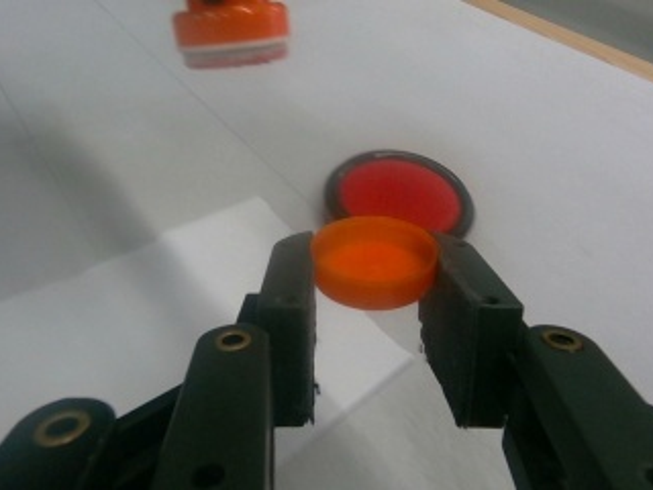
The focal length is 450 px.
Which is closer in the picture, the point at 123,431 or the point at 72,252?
the point at 123,431

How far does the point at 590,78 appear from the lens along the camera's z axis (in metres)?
0.327

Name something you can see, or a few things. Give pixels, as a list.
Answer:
- shallow orange cap (376, 262)

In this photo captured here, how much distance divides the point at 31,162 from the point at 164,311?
0.388 ft

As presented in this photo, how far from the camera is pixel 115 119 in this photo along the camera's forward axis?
24.6cm

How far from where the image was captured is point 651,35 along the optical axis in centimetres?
130.1

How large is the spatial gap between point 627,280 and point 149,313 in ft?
0.658

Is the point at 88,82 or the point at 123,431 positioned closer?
the point at 123,431

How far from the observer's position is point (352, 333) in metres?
0.165

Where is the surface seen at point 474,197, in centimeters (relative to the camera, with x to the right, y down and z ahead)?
(7.5, -2.4, 22.4)

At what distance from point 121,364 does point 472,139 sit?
216 mm

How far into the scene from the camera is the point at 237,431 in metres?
0.050

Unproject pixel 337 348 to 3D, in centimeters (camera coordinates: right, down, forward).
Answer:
(0.4, 3.7, 16.1)

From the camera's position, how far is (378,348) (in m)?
0.162

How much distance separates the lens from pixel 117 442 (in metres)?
0.061

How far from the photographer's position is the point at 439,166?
217 mm

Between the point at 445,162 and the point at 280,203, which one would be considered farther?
the point at 445,162

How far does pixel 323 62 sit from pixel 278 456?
0.263 metres
